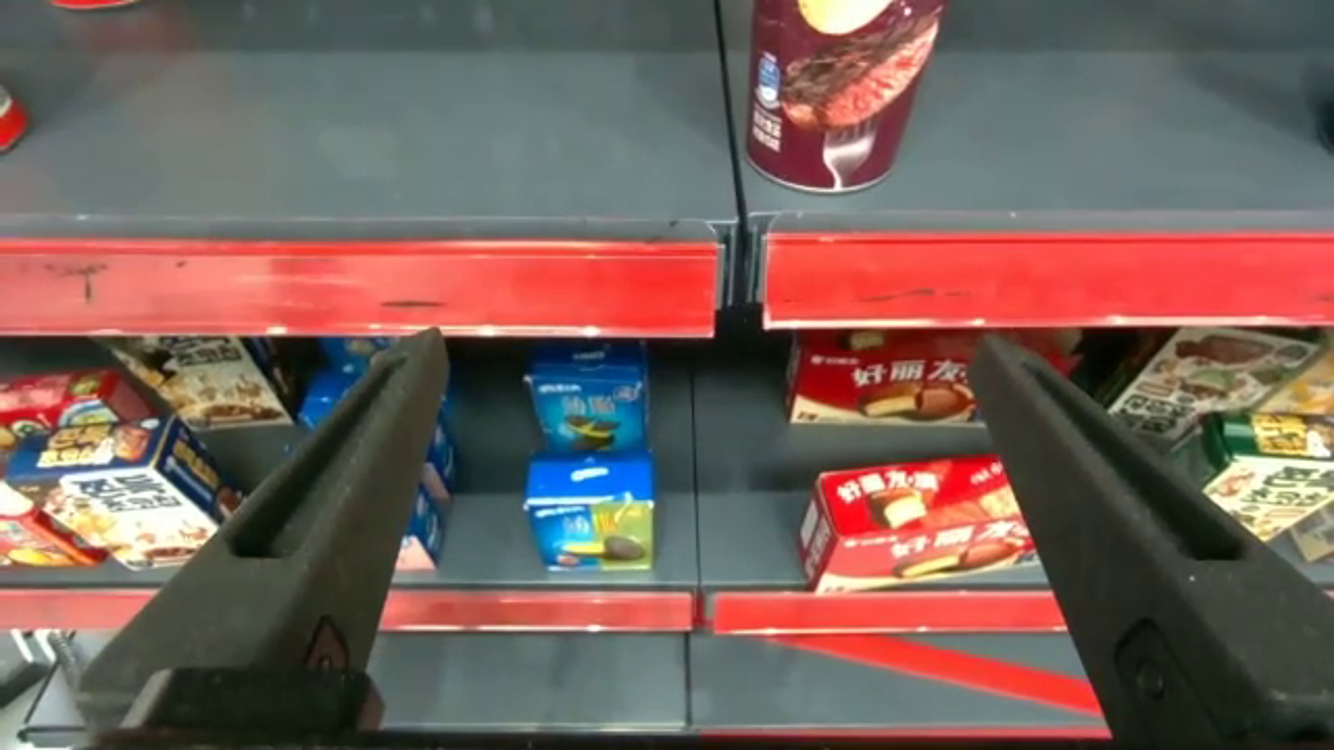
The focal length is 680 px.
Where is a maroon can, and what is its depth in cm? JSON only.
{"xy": [843, 84], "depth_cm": 25.1}
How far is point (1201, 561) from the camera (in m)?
0.08
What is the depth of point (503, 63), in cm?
35.0
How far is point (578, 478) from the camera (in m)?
0.51
